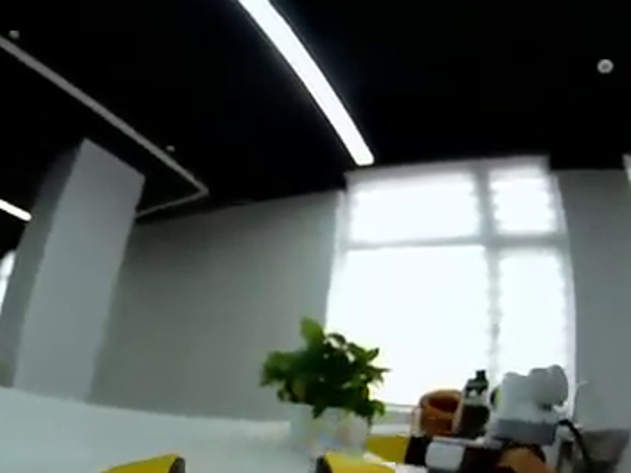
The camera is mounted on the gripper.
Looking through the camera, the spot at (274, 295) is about 275 cm away.
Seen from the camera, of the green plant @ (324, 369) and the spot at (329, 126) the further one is the spot at (329, 126).
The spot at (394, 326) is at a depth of 237 cm.
